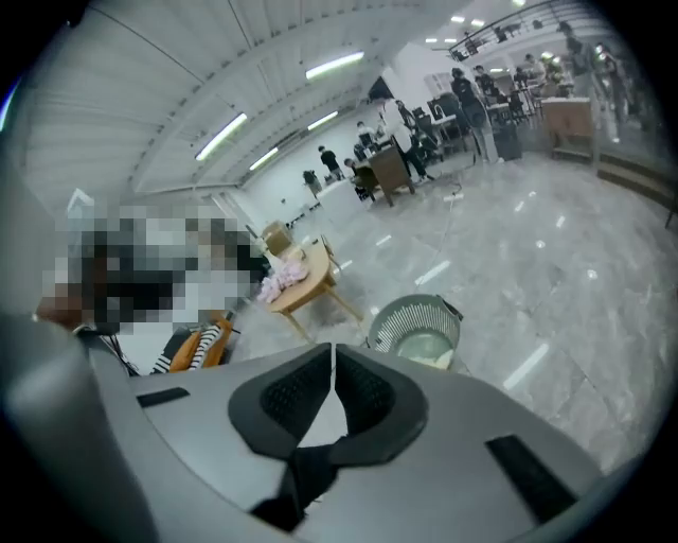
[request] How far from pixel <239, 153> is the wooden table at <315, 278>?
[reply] 15.9 feet
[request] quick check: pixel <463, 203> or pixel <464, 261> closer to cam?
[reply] Looks like pixel <464, 261>.
